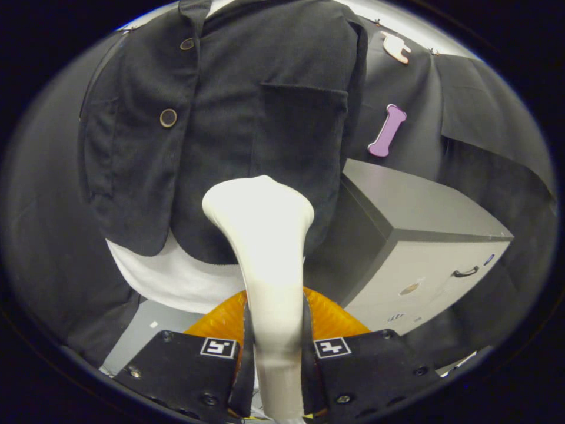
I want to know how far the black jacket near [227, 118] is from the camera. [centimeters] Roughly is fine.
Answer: 16 cm, roughly.
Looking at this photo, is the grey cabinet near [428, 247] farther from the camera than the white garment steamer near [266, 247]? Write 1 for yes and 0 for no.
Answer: 1
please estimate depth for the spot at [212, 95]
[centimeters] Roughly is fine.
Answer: The spot at [212, 95] sits about 14 cm away.
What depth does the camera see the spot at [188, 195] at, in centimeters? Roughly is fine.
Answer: Looks like 18 cm.
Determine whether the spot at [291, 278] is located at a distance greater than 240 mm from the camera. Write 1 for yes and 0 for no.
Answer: 0
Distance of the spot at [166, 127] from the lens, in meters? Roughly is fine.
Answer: About 0.14 m.
